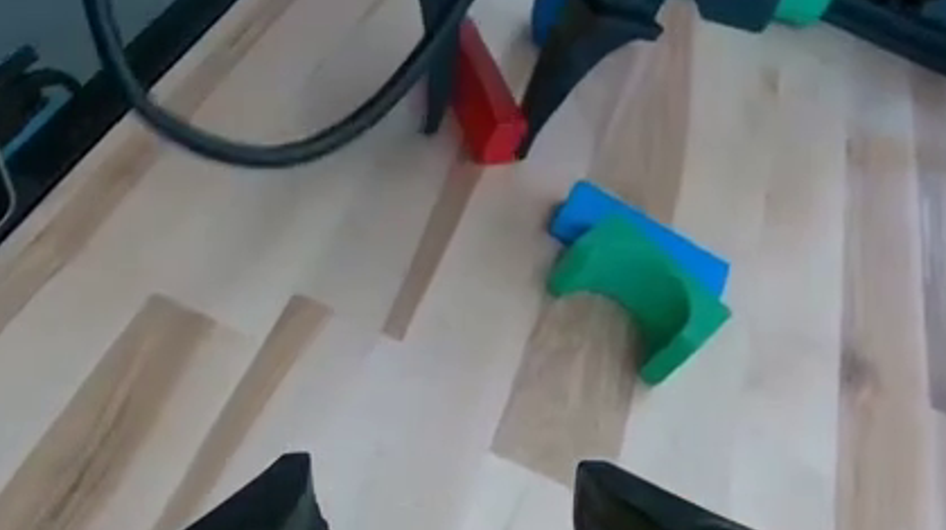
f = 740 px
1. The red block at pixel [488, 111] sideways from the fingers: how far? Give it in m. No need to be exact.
Looks like 0.03 m to the right.
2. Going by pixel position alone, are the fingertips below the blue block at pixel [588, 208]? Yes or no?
Yes.
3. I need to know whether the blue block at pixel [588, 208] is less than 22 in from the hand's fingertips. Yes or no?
yes
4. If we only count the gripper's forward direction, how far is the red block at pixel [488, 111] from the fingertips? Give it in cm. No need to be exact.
Approx. 24 cm.
